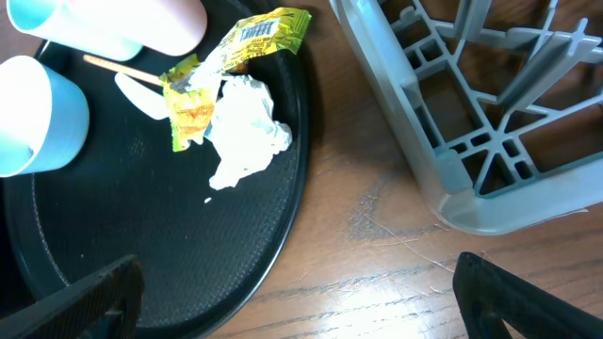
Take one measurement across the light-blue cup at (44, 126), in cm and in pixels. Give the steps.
Actual size ≈ 9.8 cm
Edges: (44, 66), (44, 170)
Size in pixels = 170 - 66 = 104 px
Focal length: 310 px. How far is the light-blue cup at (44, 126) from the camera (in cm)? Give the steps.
Distance from the camera = focal length × actual size / size in pixels = 310 × 9.8 / 104 = 29.2 cm
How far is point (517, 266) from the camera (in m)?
0.177
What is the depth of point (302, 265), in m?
0.223
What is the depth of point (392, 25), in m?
0.202
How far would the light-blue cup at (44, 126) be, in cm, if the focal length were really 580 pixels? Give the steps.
Distance from the camera = focal length × actual size / size in pixels = 580 × 9.8 / 104 = 54.7 cm
